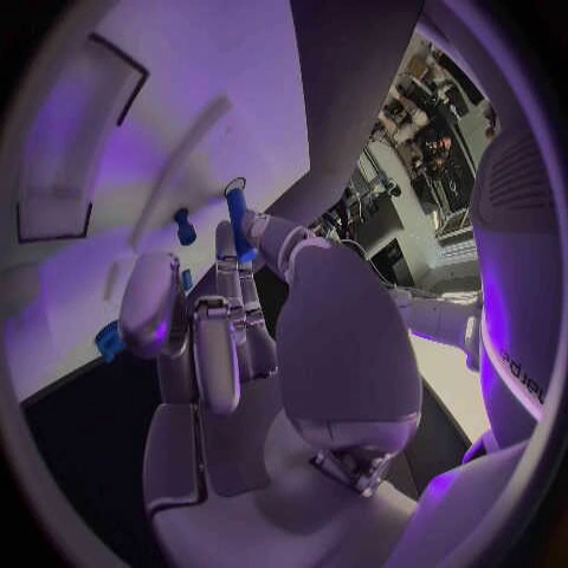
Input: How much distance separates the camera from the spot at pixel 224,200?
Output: 13.6cm
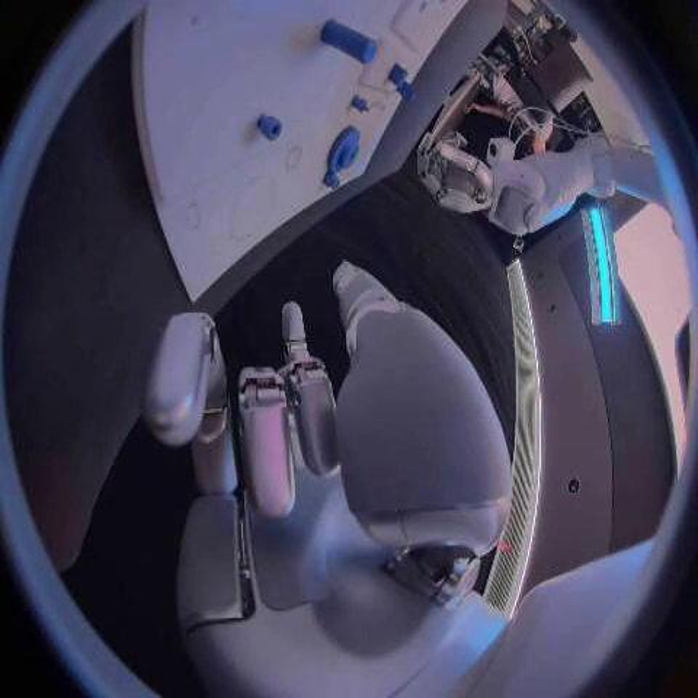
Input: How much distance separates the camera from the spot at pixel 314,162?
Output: 20.7cm
